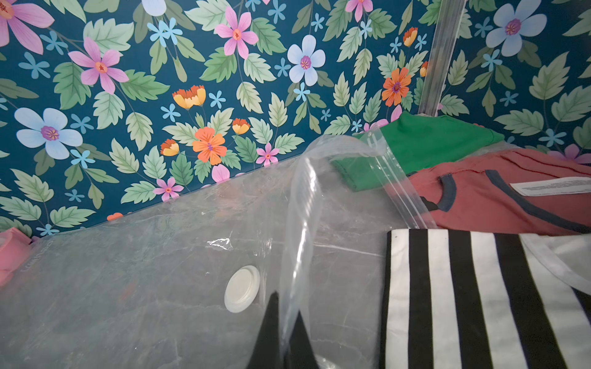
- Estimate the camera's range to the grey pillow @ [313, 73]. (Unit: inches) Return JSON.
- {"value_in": null}
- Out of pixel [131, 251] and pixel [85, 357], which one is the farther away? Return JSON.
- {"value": "pixel [131, 251]"}
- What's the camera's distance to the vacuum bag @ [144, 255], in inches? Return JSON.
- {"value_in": 13.5}
